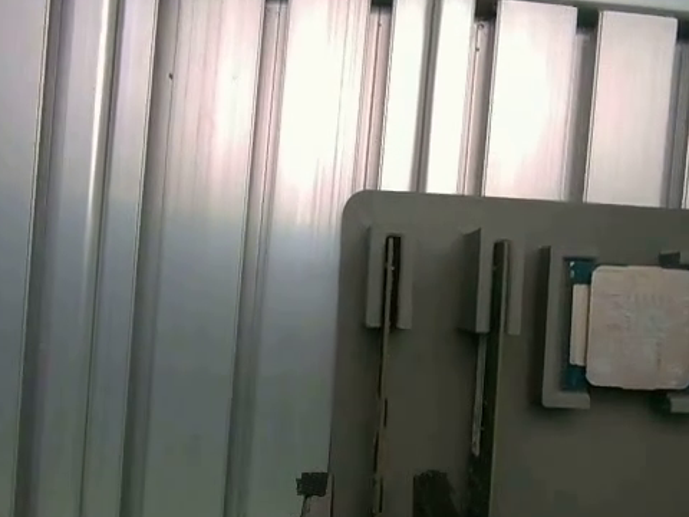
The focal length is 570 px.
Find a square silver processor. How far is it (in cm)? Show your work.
Location: (645, 320)
Opposite edges: (642, 390), (649, 268)
Apparent size = sqrt((649 - 642)^2 + (390 - 268)^2) = 122 px
Actual size: about 4.3 cm
Depth = focal length * actual size / apparent size = 570 * 4.3 / 122 = 20.1 cm
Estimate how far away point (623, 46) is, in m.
0.218
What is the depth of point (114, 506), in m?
0.212
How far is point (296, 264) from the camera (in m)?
0.214
